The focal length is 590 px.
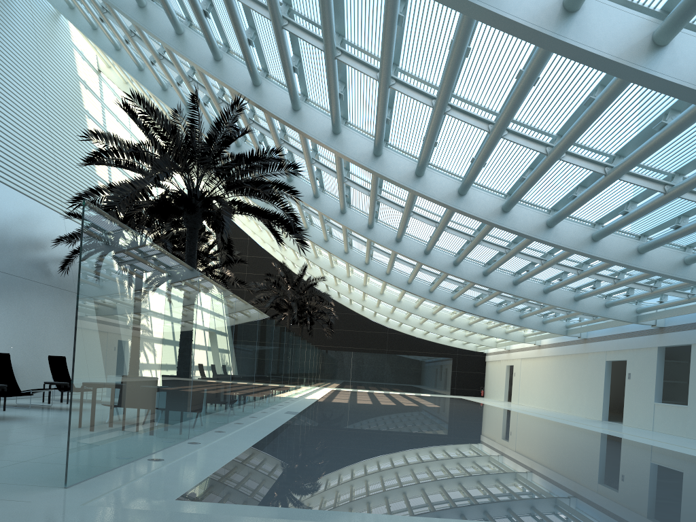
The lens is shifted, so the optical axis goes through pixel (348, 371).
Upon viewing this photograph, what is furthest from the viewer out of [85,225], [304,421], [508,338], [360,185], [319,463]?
[508,338]

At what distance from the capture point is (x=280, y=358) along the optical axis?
19789 millimetres

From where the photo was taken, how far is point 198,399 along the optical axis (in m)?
9.79

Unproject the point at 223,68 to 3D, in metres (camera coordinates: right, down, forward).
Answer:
(-2.55, -6.23, 12.19)

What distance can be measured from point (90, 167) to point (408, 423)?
15.6m

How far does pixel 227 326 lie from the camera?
11.6 meters

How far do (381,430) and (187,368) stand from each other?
5537mm

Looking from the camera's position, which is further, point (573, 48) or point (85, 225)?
point (573, 48)

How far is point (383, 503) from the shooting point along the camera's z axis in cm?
582

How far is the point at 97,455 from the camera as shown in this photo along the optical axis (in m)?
6.03

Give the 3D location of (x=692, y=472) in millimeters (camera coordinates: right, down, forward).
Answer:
(5595, 1645, 9611)

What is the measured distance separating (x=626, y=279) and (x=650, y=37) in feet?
31.3

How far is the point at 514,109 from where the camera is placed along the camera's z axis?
8139 mm

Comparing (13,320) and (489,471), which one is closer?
(489,471)

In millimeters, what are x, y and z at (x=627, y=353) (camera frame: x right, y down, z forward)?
(9647, -627, 20438)

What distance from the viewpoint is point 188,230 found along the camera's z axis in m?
12.7

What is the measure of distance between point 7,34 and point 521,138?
1636 cm

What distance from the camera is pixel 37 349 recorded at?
16.3 m

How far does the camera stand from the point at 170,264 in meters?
7.94

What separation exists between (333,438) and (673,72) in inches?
302

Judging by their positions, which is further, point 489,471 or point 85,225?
point 489,471

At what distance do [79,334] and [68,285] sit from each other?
1492 cm

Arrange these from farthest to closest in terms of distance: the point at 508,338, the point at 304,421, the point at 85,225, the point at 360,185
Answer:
the point at 508,338 > the point at 360,185 > the point at 304,421 > the point at 85,225
